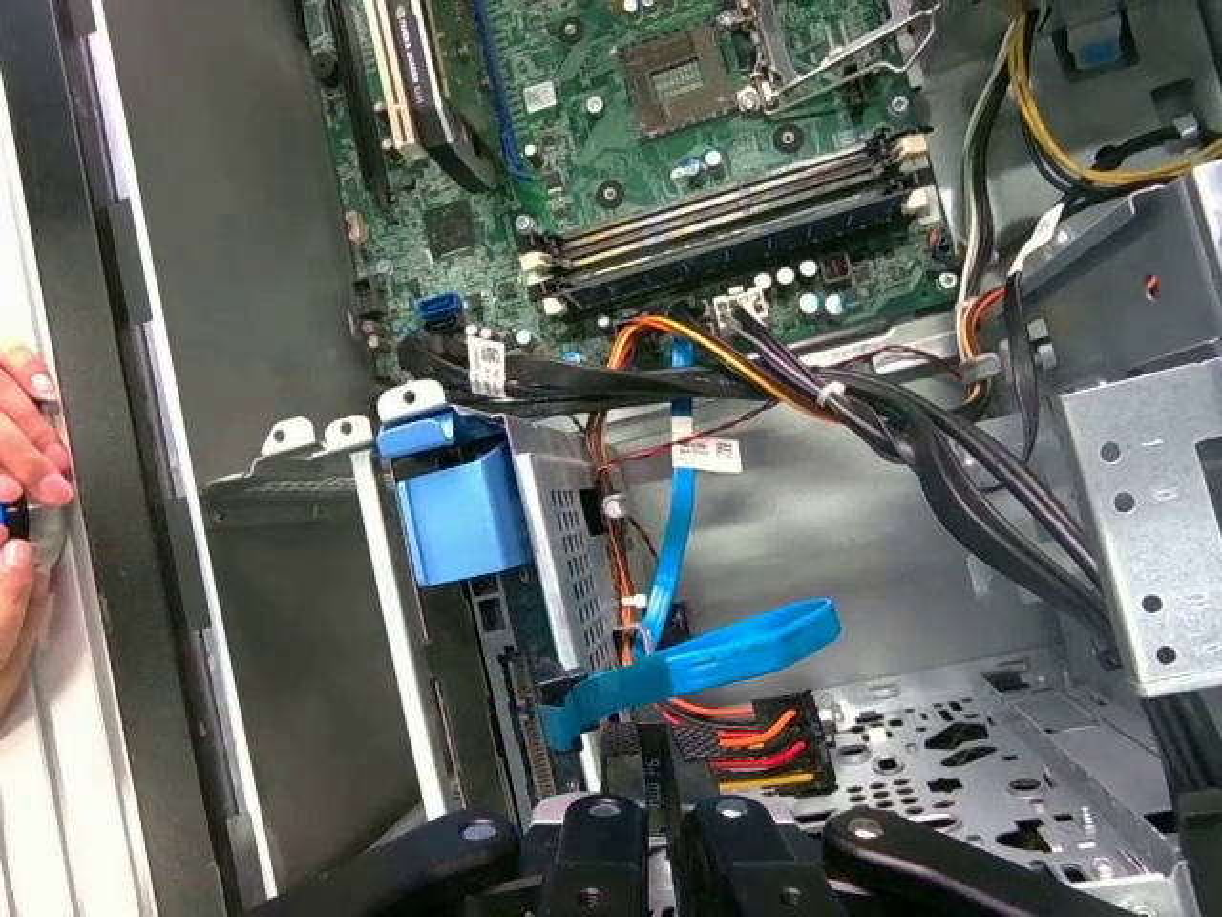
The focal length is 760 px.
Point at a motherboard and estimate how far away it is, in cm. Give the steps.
Location: (562, 167)
Endpoints: (341, 190), (923, 142)
Apparent span = √((923 − 341)² + (190 − 142)²) = 584 px
Real span ≈ 24.6 cm
Distance from the camera = focal length × real span ÷ apparent span = 760 × 24.6 ÷ 584 = 32.0 cm
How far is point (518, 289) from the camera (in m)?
0.33
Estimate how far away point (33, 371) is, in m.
0.39
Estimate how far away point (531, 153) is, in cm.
31.4
